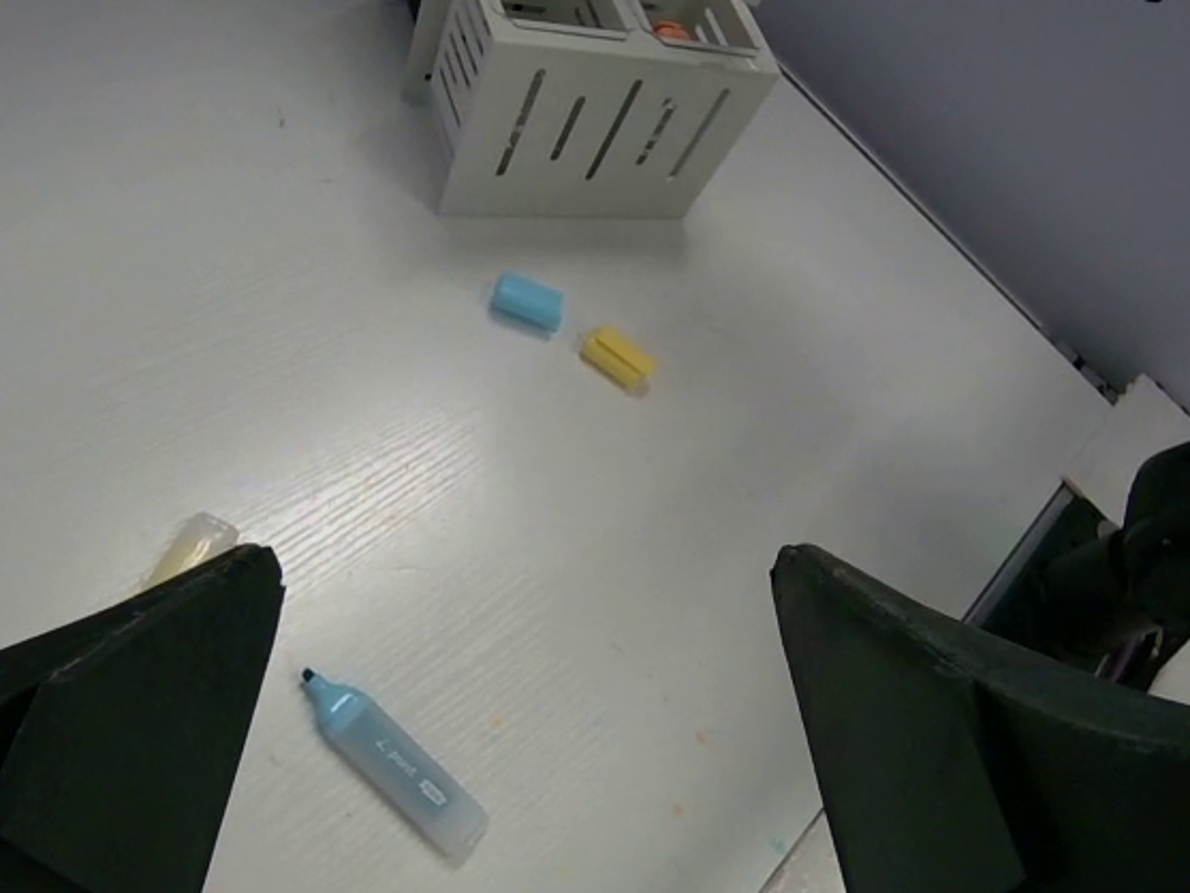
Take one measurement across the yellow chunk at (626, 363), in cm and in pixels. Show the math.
Actual size ≈ 4.5 cm
Opposite edges: (587, 335), (648, 379)
Size in pixels = √((648 − 587)² + (379 − 335)²) = 75 px
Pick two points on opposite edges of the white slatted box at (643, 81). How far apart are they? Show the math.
Actual size ≈ 23.5 cm
Opposite edges: (406, 81), (772, 81)
Size in pixels = 772 − 406 = 366 px
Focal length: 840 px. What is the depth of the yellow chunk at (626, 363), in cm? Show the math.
Depth = focal length × actual size / size in pixels = 840 × 4.5 / 75 = 50.4 cm
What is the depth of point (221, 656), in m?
0.126
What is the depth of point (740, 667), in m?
0.446
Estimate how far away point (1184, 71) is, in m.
0.603
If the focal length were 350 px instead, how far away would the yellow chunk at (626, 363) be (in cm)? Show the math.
Depth = focal length × actual size / size in pixels = 350 × 4.5 / 75 = 21.0 cm
